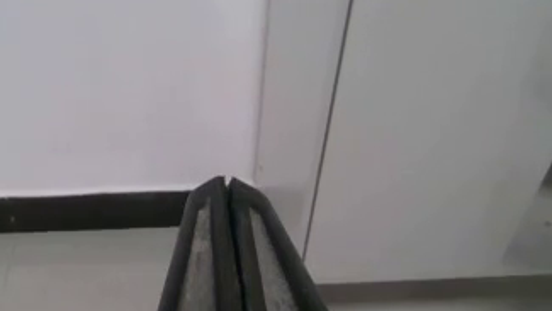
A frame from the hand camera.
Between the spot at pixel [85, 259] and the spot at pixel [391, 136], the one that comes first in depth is the spot at pixel [391, 136].
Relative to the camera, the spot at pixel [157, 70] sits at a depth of 0.616 meters.
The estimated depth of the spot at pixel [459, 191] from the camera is 0.513 meters.
